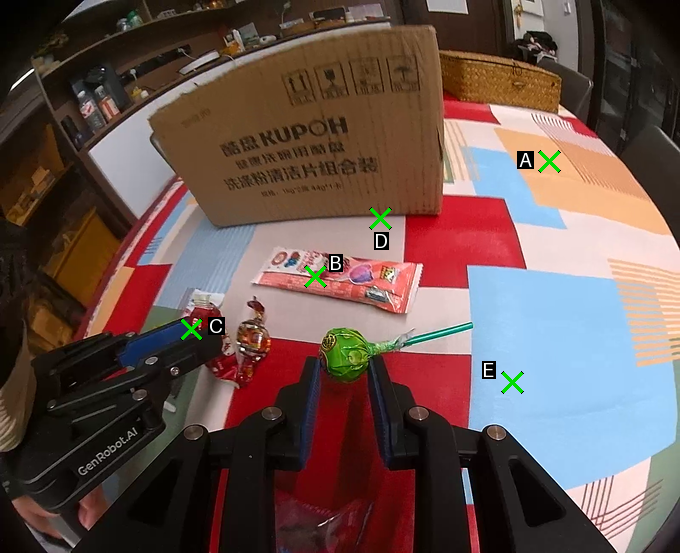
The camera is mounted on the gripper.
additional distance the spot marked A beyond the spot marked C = 3.2 inches
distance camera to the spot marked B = 7.2 inches
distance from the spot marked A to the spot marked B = 12.7 inches
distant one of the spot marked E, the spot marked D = the spot marked D
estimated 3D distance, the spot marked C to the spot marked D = 6.6 inches
